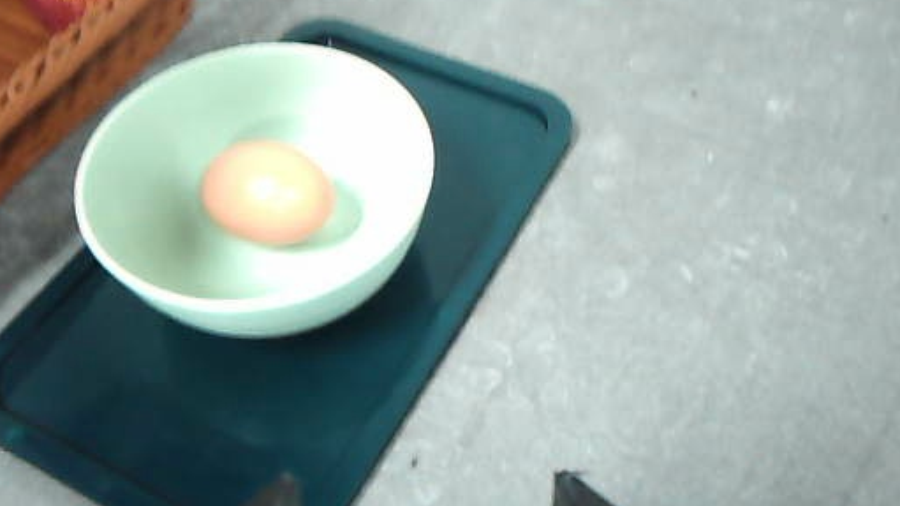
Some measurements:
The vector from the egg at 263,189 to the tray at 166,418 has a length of 3.9 inches.
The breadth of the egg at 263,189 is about 2.1 inches.
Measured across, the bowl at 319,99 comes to 5.2 inches.
